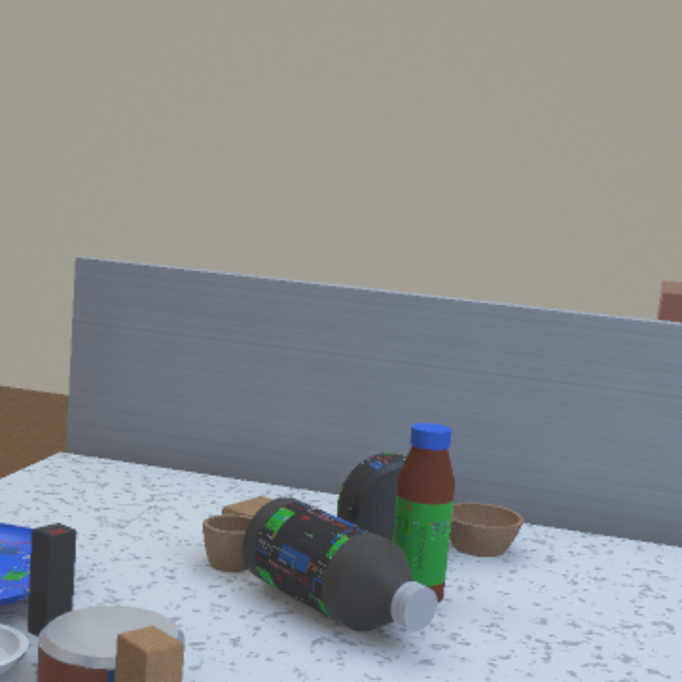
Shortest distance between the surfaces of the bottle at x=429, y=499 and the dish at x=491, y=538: 8.1 cm
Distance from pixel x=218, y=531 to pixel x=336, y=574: 13.8 cm
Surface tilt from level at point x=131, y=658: 89°
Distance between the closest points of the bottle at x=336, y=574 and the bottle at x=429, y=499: 2.4 cm
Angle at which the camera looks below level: 9°
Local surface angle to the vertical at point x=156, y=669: 0°
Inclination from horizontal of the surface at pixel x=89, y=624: 0°
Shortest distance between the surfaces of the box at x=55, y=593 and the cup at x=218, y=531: 15.1 cm
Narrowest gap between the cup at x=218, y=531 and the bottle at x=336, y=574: 2.0 cm
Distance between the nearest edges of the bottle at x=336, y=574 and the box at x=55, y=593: 14.5 cm
